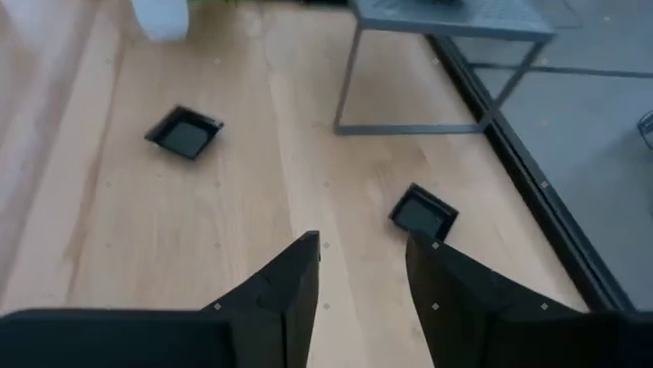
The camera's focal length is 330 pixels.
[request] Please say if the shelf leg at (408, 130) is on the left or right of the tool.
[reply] Right.
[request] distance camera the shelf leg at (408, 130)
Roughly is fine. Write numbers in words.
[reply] Forty-six centimetres.
